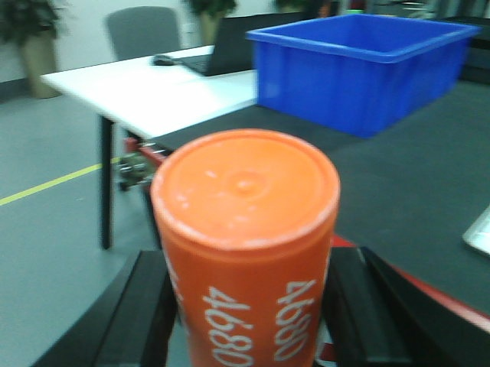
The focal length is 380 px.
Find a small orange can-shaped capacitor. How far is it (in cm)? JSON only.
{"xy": [245, 222], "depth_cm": 8.4}
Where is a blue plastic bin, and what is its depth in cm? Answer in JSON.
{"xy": [360, 69], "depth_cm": 73.2}
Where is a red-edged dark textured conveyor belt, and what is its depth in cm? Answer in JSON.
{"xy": [413, 168], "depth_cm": 69.7}
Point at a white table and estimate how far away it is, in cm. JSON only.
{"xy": [153, 92], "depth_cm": 114.9}
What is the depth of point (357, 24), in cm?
114.2
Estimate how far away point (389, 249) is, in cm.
50.1
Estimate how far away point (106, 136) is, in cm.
124.8
